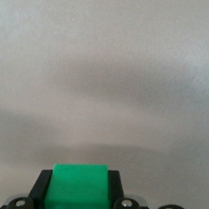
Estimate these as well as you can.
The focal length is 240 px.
- Does the spot at (x=13, y=162) lie farther from the camera than the green cube at (x=77, y=208)? Yes or no?
= Yes
- Order the spot at (x=115, y=205) and the spot at (x=12, y=190) by distance to the camera: which is closest?
= spot at (x=115, y=205)
- How far away does the spot at (x=51, y=90) sit from the point where this was shot? [cm] A rough figure will do. Digits only.
= 19
